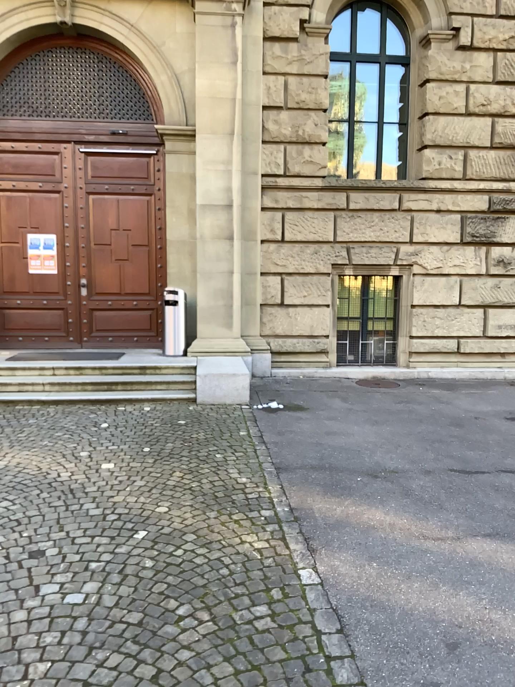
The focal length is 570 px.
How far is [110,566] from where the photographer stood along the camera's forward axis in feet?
10.7

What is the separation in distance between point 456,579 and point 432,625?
47cm

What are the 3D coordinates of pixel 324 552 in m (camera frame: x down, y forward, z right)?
(1.30, 3.43, 0.41)

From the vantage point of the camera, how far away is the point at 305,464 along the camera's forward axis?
4977 millimetres

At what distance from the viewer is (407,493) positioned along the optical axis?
4.36 m

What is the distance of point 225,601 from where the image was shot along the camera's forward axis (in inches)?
115

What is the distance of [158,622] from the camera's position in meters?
2.75

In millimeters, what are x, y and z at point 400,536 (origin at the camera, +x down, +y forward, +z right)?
(1281, 3645, 915)

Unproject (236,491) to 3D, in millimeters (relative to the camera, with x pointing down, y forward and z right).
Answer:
(1193, 4391, -157)

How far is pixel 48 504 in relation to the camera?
160 inches

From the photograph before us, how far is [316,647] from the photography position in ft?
8.46

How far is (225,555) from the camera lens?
340 centimetres

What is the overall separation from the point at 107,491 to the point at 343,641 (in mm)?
2296

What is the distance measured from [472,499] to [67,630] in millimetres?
2945

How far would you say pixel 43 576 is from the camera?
3143mm
